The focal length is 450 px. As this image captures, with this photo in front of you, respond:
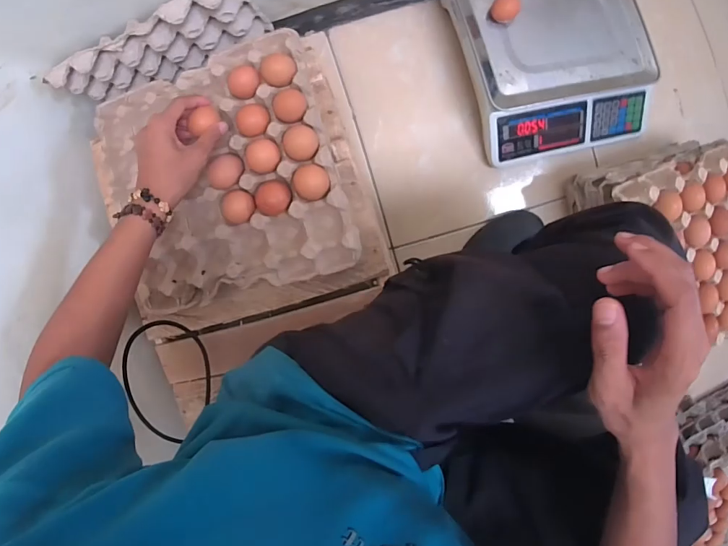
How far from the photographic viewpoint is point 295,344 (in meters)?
0.44

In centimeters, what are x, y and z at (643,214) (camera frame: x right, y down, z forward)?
(24.1, -4.1, 32.3)

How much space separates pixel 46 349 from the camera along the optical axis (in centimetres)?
30.8

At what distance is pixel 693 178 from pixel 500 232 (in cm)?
34.1

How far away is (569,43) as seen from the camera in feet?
1.89

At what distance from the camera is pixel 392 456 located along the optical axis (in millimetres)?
374

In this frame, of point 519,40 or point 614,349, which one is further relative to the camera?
point 519,40

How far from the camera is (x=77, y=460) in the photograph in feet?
0.60

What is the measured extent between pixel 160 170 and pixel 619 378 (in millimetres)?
432

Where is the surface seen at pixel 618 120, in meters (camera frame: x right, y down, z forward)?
(0.449, -0.245, 0.645)

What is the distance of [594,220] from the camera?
34.7cm

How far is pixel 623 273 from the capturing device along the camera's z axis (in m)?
0.26

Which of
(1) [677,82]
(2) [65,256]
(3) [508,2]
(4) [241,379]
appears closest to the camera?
(4) [241,379]

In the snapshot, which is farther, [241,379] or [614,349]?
[241,379]

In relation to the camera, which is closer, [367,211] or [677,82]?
[367,211]

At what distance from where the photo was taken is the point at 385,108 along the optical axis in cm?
70.3

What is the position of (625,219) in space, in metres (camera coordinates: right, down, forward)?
(0.225, -0.038, 0.332)

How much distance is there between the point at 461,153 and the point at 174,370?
56.9 cm

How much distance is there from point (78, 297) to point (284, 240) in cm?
26.4

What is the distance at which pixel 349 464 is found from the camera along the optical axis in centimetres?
32.3

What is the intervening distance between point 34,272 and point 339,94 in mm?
547

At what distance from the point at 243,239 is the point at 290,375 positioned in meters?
0.21

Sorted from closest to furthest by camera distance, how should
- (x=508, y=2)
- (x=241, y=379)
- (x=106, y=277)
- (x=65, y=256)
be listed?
(x=106, y=277)
(x=241, y=379)
(x=65, y=256)
(x=508, y=2)
